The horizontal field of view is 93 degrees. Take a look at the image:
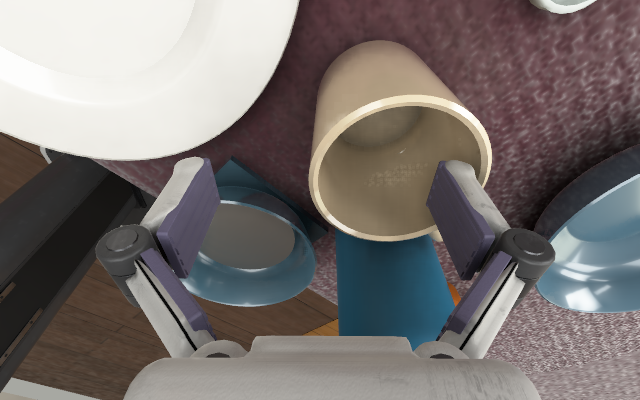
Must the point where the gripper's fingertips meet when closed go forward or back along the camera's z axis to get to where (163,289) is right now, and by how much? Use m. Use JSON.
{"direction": "back", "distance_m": 0.057}

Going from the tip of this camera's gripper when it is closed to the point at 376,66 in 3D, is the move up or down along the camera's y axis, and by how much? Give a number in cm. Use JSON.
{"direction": "up", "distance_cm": 5.1}

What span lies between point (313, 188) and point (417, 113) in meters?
0.11

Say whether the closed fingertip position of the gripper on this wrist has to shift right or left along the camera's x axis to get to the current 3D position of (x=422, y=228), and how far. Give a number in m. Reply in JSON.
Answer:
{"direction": "right", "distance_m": 0.049}

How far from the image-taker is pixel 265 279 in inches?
11.50

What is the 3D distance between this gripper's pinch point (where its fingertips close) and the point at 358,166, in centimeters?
6.4

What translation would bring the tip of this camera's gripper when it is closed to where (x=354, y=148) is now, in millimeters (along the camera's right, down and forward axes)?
(22, -27, 74)

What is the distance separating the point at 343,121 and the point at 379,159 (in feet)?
0.31

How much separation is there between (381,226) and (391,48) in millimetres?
93

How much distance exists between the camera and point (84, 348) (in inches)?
85.61

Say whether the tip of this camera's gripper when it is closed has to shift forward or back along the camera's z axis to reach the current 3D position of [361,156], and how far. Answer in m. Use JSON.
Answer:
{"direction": "forward", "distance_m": 0.069}

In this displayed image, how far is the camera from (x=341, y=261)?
0.639 ft

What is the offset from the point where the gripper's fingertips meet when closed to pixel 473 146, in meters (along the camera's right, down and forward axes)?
(0.062, -0.014, -0.009)

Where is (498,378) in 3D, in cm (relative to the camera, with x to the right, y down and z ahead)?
(3.0, 3.0, 5.1)

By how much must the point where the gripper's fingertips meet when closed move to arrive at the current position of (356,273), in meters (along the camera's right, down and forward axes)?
(0.019, 0.051, 0.038)

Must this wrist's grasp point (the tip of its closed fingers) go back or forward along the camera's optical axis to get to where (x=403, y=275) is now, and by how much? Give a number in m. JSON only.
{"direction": "forward", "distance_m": 0.026}

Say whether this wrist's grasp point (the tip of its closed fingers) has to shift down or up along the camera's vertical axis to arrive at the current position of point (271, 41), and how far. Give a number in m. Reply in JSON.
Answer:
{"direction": "up", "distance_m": 0.076}

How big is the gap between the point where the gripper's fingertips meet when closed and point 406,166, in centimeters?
7.3

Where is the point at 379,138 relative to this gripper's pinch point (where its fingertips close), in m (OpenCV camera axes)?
(0.039, -0.034, 0.075)

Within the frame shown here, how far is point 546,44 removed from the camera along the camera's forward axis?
0.18 meters
